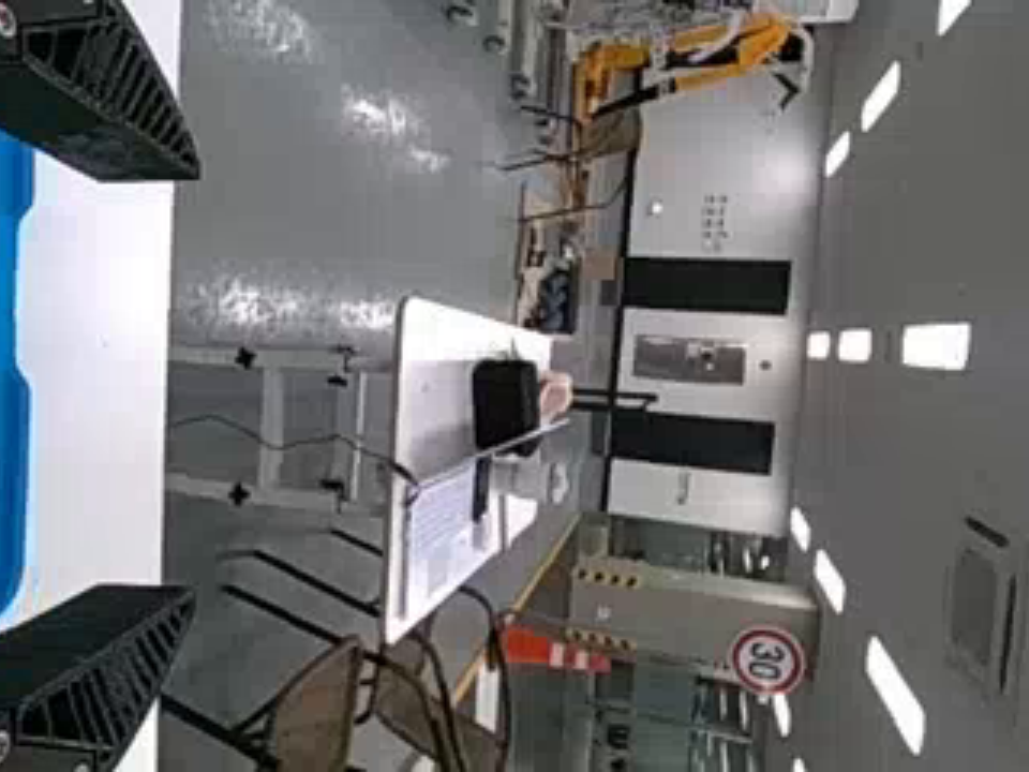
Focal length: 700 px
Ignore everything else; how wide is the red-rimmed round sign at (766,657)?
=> Approx. 447 millimeters.
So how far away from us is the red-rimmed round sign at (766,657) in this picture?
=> Approx. 4414 millimeters.
